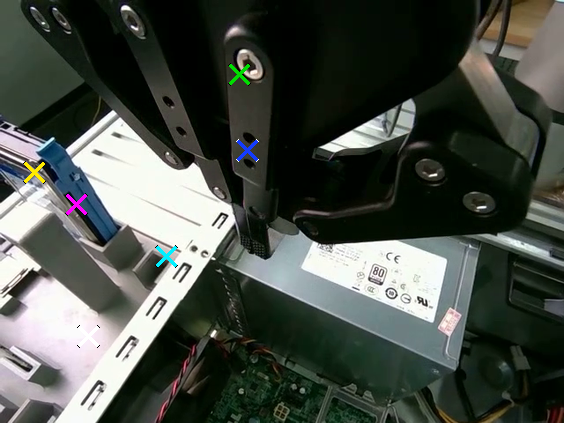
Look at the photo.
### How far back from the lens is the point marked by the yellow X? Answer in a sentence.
That's 0.275 m.

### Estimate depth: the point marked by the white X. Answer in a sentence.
I'd say 0.333 m.

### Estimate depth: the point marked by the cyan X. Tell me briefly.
0.386 m, roughly.

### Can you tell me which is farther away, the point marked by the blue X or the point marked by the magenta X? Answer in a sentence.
The farther one is the point marked by the magenta X.

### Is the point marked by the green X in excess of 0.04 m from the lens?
Yes

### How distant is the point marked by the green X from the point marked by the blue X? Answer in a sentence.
That's roughly 0.025 m.

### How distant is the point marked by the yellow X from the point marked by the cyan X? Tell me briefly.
Looks like 0.153 m.

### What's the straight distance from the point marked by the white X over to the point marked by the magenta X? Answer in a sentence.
I'd say 0.130 m.

